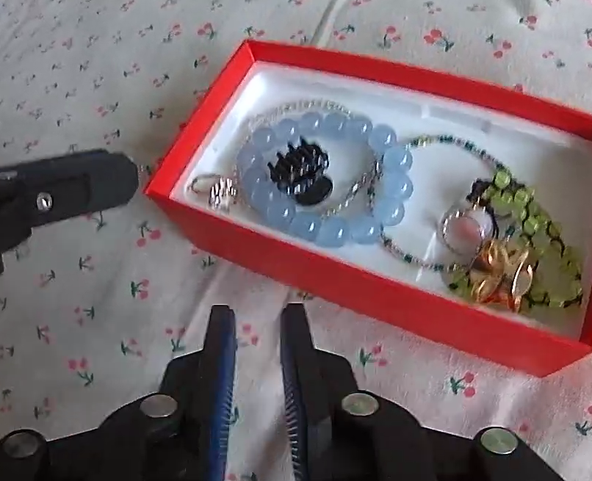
Q: Tell which is farther away: the spot at (31, 436) or the spot at (213, 358).
[A] the spot at (31, 436) [B] the spot at (213, 358)
A: [B] the spot at (213, 358)
Q: What's the depth of the spot at (76, 45) in this frame?
[A] 34.9 cm [B] 16.2 cm
A: [A] 34.9 cm
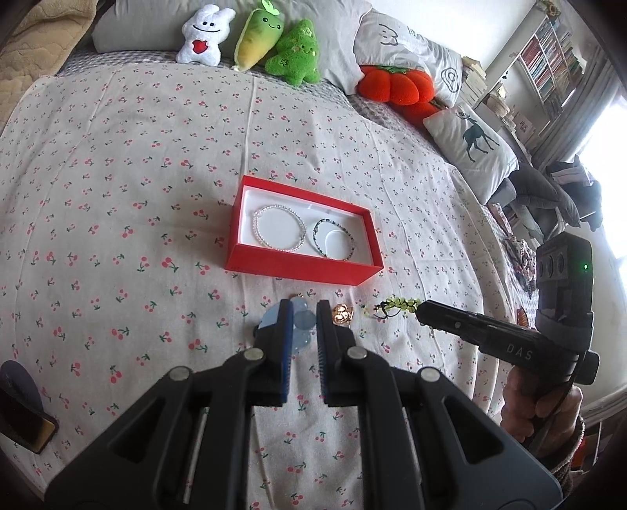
Q: Tell which is farther away: the spot at (381, 123) or the spot at (390, 160).
[A] the spot at (390, 160) [B] the spot at (381, 123)
A: [B] the spot at (381, 123)
Q: What's the depth of the spot at (316, 409) in this frame?
[A] 20.3 cm [B] 4.5 cm [C] 9.6 cm [D] 2.1 cm
A: [A] 20.3 cm
